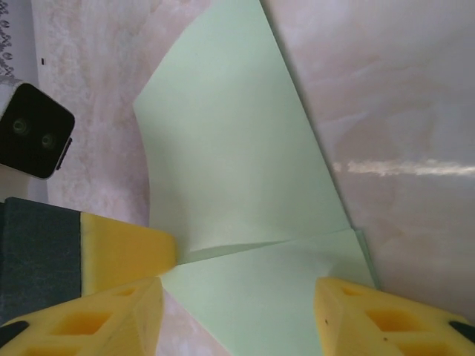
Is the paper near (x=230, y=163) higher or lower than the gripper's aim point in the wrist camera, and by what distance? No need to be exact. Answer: Up 1 in
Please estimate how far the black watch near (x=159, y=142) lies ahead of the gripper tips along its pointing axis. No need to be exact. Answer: I don't see any black watch in this image.
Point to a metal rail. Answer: This photo doesn't show any metal rail.
